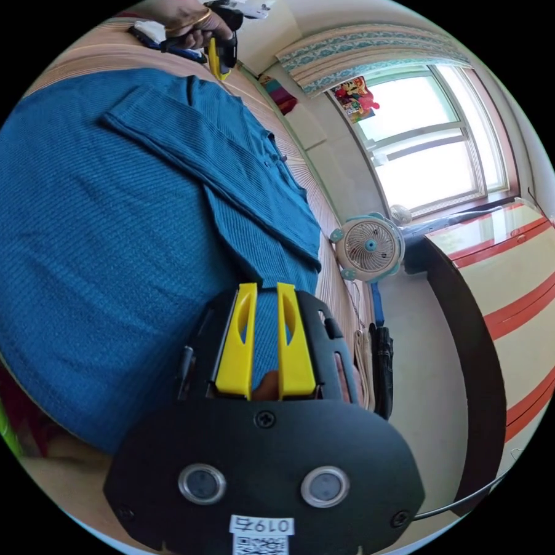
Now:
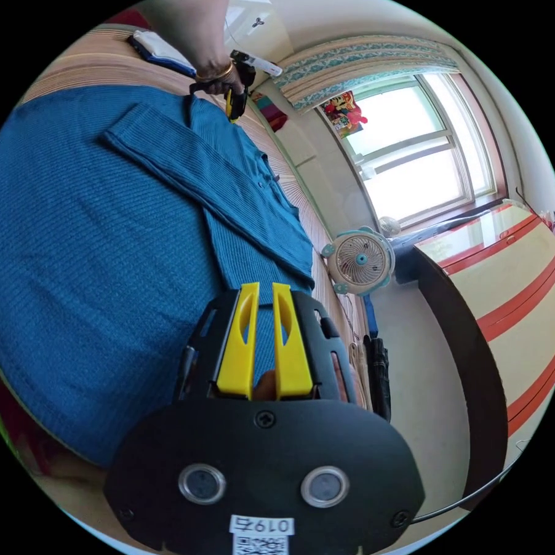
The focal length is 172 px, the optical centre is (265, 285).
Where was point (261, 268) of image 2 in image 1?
[265, 250]
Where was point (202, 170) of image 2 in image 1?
[204, 148]
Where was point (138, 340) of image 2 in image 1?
[132, 314]
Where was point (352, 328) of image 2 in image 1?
[358, 316]
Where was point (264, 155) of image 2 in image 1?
[271, 135]
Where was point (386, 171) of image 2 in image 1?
[398, 159]
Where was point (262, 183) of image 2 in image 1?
[268, 163]
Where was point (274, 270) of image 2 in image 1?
[279, 252]
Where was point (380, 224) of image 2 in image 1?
[391, 212]
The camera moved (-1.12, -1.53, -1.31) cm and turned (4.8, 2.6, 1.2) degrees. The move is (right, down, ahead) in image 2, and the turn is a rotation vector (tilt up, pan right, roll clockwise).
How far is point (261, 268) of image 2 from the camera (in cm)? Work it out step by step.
In image 1: (265, 250)
Lens distortion: small
With the camera's turn undone = (265, 250) rotated by (-4.8, -2.6, -1.2) degrees = (257, 265)
Shift in x = 257 - 261 = -4 px, too small to triangulate
Depth by eye ~ 44.8 cm
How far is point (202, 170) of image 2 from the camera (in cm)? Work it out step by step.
In image 1: (204, 148)
Lens distortion: too large to triangulate
Depth by eye ~ 34.6 cm
